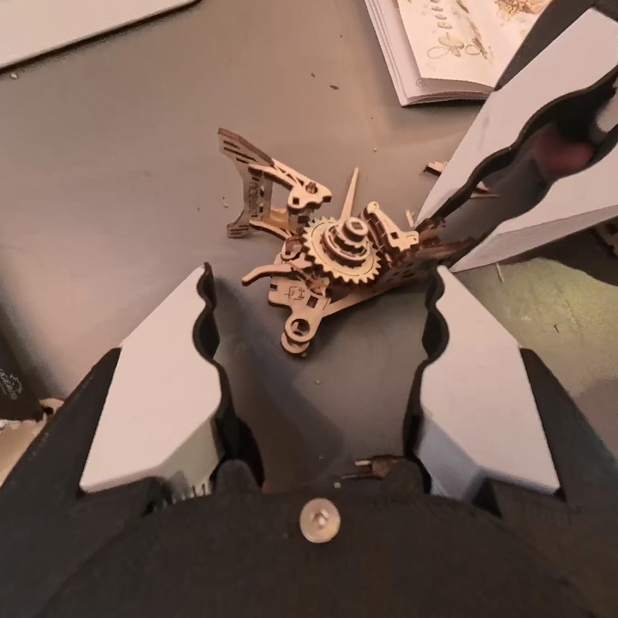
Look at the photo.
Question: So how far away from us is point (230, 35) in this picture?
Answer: Point (230, 35) sits about 19.2cm away.

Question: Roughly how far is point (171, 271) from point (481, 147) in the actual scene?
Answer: Roughly 14.7cm.

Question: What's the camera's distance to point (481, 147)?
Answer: Somewhere near 12.9cm.

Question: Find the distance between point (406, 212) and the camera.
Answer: It's 18.1cm away.

